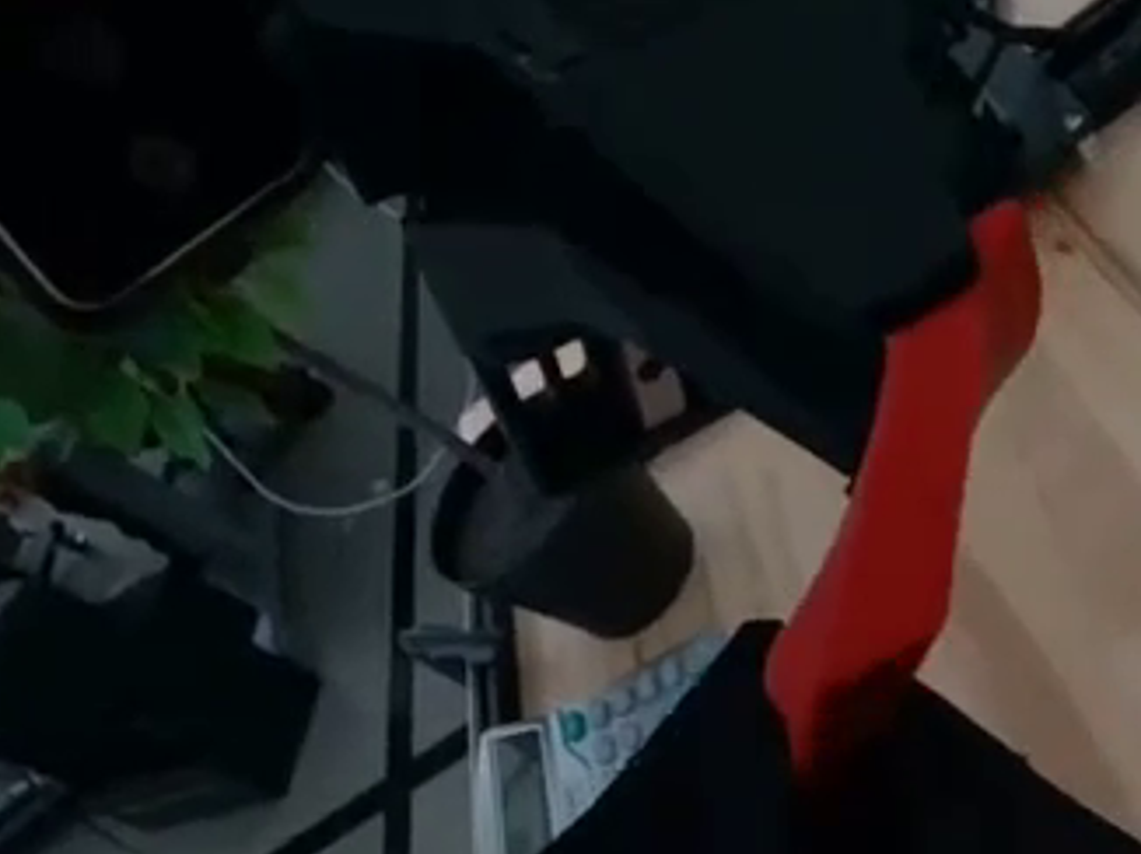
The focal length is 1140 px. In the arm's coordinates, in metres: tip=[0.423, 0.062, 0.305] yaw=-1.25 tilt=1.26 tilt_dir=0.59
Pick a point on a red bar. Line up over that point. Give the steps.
Red bar: at (813, 680)
Spot straight below the gripper: below the picture
Offset right in the picture ≈ 0.011 m
Offset up in the picture ≈ -0.015 m (measured in the arm's xy plane; from this camera angle, the point appears above the landing spot)
Picture right, in the arm's axes = (cos(yaw), sin(yaw)) = (cos(-1.25), sin(-1.25)) = (0.315, -0.949)
Picture up, in the arm's axes = (-sin(yaw), cos(yaw)) = (0.949, 0.315)
Move = offset right × picture right + offset up × picture up = 0.011 × (0.315, -0.949) + (-0.015) × (0.949, 0.315) = (-0.011, -0.015) m
Goal = tip + move = (0.423, 0.062) + (-0.011, -0.015) = (0.412, 0.047) m
Length of the move = √((-0.011)² + (-0.015)²) = 0.019 m
Lined up before moving (within 0.02 m)? 0.019 < 0.02, so yes
